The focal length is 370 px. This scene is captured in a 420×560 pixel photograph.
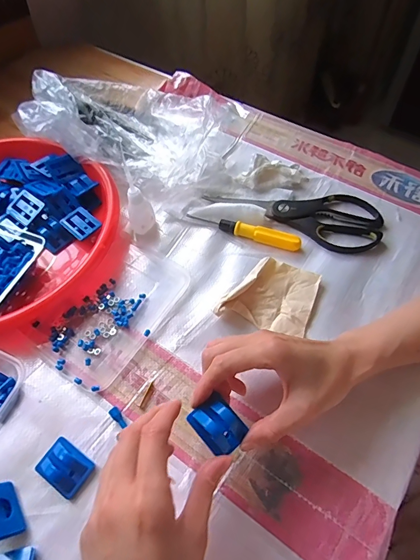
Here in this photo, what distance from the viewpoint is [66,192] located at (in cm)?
48.4

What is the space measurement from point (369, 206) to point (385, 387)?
235mm

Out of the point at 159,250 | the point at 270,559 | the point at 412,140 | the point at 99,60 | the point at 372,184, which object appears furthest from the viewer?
the point at 412,140

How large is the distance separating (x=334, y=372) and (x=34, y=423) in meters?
0.28

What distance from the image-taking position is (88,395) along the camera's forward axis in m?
0.37

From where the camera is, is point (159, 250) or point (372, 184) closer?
point (159, 250)

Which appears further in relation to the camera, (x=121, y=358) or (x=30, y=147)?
(x=30, y=147)

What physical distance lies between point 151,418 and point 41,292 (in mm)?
268

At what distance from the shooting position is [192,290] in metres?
0.43

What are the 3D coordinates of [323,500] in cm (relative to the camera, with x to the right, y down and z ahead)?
(9.6, 18.5, 31.4)

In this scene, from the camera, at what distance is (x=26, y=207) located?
472 mm

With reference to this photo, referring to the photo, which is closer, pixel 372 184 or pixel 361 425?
pixel 361 425

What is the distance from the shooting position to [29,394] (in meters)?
0.38

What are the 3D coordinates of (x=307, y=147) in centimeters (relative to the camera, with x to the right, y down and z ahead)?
(14.4, -19.5, 55.0)

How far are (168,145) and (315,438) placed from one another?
0.41 m

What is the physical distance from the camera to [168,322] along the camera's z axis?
411 mm

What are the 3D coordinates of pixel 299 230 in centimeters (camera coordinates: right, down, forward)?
(11.3, -6.3, 47.3)

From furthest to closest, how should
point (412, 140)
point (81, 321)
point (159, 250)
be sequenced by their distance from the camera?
1. point (412, 140)
2. point (159, 250)
3. point (81, 321)

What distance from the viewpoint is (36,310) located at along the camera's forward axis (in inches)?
16.17

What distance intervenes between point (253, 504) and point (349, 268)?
0.880 ft

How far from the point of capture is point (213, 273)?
0.44 metres

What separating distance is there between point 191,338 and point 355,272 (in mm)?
205

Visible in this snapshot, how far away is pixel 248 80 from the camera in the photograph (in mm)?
1375
